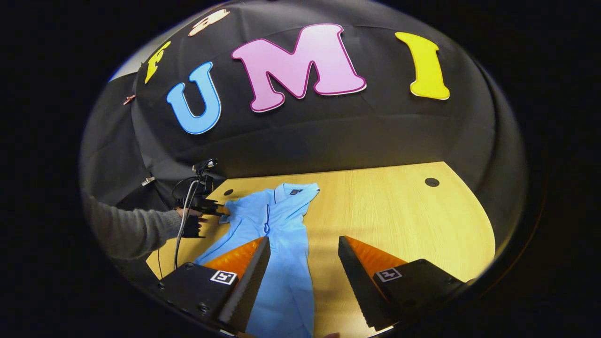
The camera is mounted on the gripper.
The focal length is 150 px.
Q: Locate the shirt and estimate the distance from the camera (cm). It may not be in the frame, in which case answer "None".
A: (281, 225), 37.8 cm
